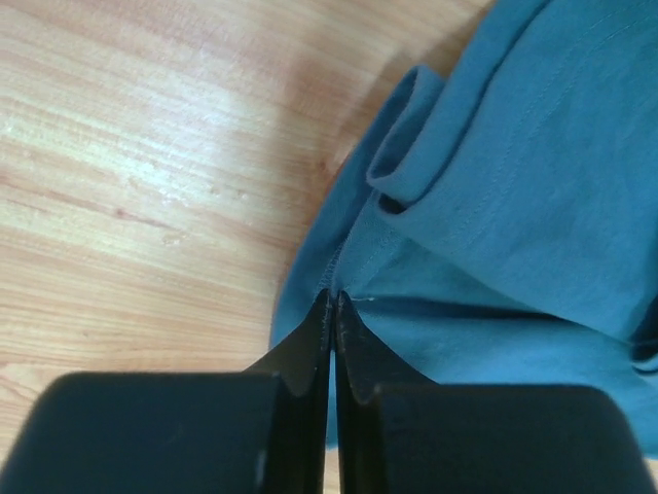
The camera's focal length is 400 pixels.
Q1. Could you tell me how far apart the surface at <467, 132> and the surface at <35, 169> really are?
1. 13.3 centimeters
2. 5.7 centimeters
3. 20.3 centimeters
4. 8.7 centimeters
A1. 1. 13.3 centimeters

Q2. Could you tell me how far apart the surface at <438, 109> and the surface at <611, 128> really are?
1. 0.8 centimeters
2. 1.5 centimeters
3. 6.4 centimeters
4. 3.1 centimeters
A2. 3. 6.4 centimeters

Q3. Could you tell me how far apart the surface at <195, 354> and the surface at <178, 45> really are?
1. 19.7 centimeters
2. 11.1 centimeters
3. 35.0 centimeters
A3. 2. 11.1 centimeters

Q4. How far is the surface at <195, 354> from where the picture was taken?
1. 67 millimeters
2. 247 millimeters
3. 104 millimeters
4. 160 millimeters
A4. 4. 160 millimeters

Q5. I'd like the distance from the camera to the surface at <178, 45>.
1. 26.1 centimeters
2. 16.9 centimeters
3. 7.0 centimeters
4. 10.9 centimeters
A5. 4. 10.9 centimeters

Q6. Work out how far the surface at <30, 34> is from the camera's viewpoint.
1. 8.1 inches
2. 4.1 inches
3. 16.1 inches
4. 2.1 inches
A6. 2. 4.1 inches

